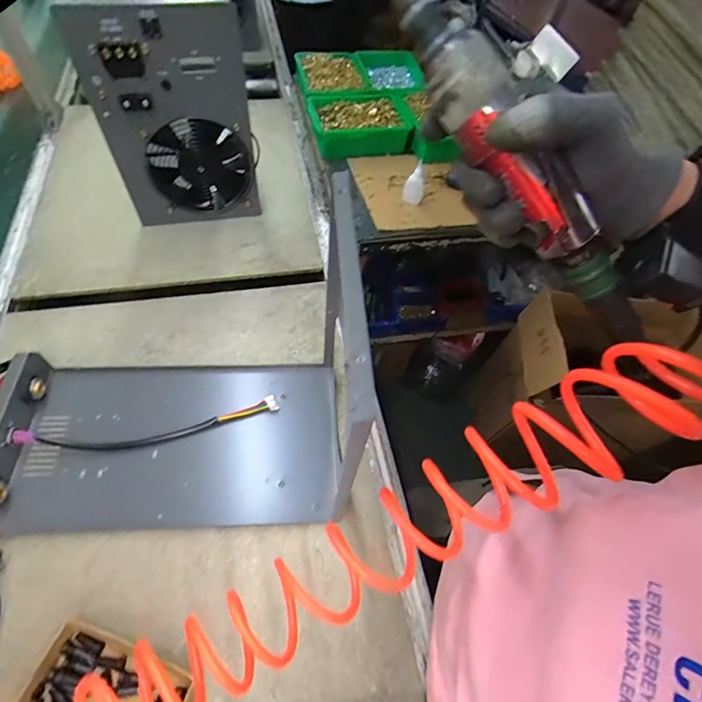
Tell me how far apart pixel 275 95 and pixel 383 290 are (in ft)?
2.45

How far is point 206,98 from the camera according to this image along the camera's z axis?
697 millimetres

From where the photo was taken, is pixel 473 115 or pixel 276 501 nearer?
pixel 473 115

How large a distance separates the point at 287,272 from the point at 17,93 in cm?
104.2

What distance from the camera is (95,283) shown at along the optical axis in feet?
2.58

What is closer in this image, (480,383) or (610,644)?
(610,644)

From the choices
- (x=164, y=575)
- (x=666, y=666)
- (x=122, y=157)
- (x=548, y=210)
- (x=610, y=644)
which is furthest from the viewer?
(x=122, y=157)

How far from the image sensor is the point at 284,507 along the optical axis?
0.58m

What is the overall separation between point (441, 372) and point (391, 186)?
80.5cm

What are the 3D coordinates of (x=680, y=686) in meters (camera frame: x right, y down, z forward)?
(0.149, 0.153, 0.186)

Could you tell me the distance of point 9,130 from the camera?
101.4 centimetres

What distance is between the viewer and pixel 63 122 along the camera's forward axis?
106.5cm

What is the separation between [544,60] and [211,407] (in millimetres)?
1676

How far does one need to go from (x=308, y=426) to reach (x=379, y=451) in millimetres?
121

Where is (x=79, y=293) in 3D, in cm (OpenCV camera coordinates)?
(-53.8, -11.3, 77.1)

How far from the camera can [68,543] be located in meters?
0.53

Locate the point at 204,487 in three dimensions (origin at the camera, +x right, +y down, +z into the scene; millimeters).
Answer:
(-221, 206, 585)

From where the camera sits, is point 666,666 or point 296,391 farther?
point 296,391

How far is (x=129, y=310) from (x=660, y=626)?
803mm

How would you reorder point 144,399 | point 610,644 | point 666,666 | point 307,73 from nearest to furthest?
point 666,666
point 610,644
point 144,399
point 307,73

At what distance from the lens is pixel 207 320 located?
0.75 m

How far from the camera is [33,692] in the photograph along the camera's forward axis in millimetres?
421

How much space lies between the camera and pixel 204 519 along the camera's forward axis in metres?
0.56
